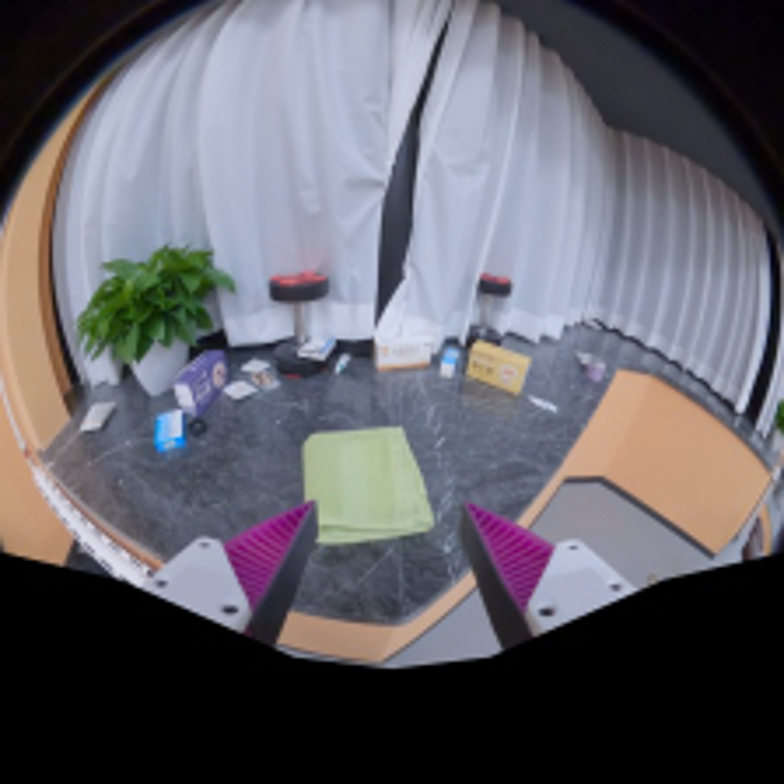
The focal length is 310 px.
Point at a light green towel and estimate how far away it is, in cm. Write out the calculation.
Location: (365, 484)
Endpoints: (305, 492), (420, 478)
Span in pixels = √((420 - 305)² + (492 - 478)²) = 116 px
Physical span ≈ 19.6 cm
Depth = focal length × physical span / span in pixels = 310 × 19.6 / 116 = 52.4 cm
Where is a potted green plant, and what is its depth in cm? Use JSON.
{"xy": [152, 313], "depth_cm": 51.6}
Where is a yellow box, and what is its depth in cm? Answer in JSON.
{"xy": [502, 369], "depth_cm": 83.2}
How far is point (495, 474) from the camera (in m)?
0.569
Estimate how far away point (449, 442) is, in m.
0.644
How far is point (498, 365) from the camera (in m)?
0.834
